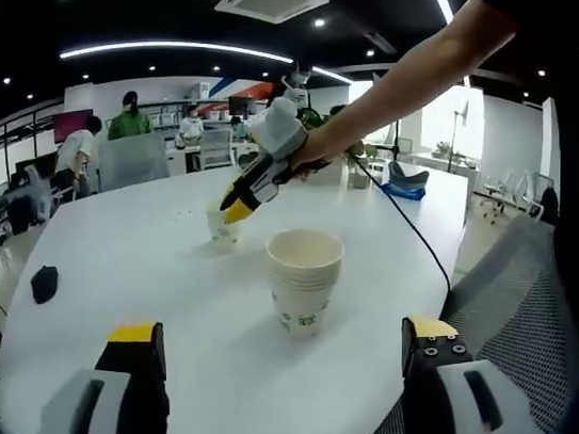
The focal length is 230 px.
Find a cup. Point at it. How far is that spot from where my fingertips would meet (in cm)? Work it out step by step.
Where the fingertips would meet: pixel (277, 304), depth ≈ 12.4 cm
Cup: pixel (304, 256), depth ≈ 23.8 cm
Ahead = object depth - fingertip depth = 23.8 - 12.4 = 11.4 cm
Right of the fingertips ≈ 2.7 cm
Down from the fingertips ≈ -0.9 cm
Distance = sqrt(ahead^2 + right^2 + down^2) = sqrt(11.4^2 + 2.7^2 + (-0.9)^2) = 11.7 cm
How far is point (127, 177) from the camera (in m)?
1.07
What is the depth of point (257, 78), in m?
5.32
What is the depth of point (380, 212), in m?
0.60
